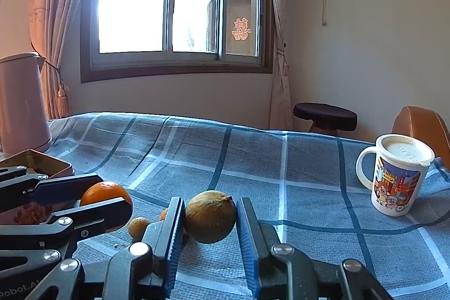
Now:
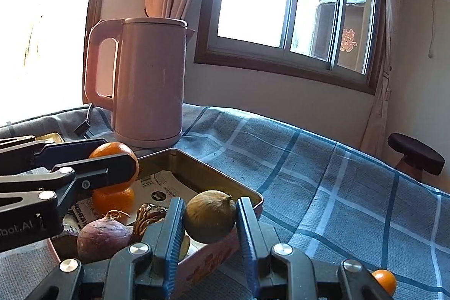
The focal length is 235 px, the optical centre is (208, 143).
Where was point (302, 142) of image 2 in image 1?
[137, 124]
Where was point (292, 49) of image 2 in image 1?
[179, 48]
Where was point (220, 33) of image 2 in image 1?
[101, 50]
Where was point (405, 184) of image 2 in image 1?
[239, 134]
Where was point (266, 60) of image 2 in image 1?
[152, 65]
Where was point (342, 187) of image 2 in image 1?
[170, 150]
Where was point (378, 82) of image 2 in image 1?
[273, 60]
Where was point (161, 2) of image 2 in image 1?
[43, 34]
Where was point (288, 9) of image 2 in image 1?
[166, 12]
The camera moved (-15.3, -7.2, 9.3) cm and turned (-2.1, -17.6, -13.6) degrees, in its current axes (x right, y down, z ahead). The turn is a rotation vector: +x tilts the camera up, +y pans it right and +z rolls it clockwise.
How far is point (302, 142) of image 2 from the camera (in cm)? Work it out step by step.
In image 1: (137, 124)
Lens distortion: too large to triangulate
Estimated depth ≈ 39.7 cm
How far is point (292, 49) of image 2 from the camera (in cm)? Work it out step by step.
In image 1: (179, 48)
Lens distortion: too large to triangulate
Estimated depth ≈ 144.1 cm
